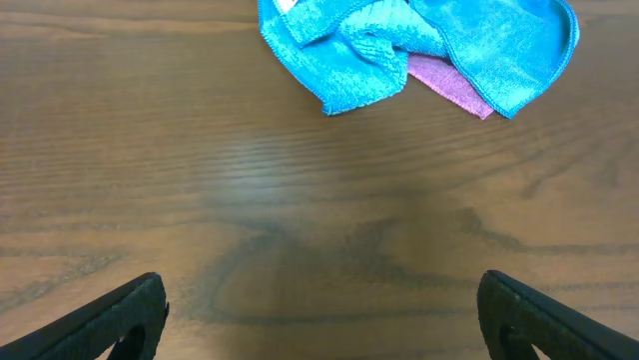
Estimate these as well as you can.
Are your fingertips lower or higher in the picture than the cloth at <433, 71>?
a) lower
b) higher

a) lower

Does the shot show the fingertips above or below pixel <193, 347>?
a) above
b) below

a) above

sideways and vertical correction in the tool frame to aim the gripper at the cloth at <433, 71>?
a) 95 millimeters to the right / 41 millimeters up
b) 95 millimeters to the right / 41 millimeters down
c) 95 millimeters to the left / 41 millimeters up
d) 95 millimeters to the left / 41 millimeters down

a) 95 millimeters to the right / 41 millimeters up

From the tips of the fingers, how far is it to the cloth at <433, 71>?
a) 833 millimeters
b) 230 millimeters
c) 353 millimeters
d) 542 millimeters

b) 230 millimeters

